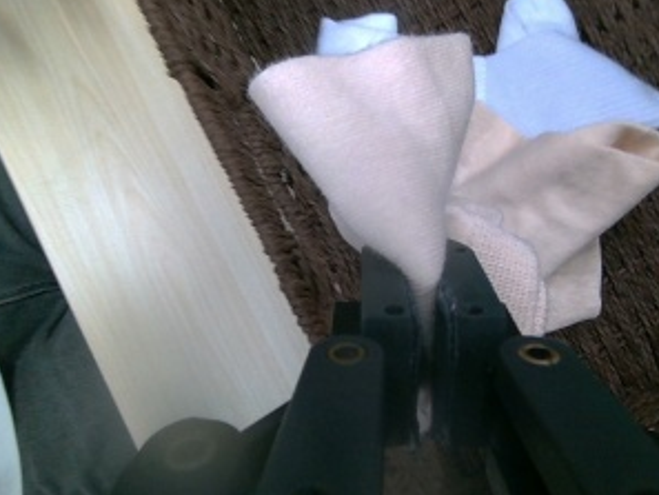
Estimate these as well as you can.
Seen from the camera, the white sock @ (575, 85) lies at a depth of 23.4 cm.
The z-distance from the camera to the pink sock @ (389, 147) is 9.2 cm.
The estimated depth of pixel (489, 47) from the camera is 27.5 cm.
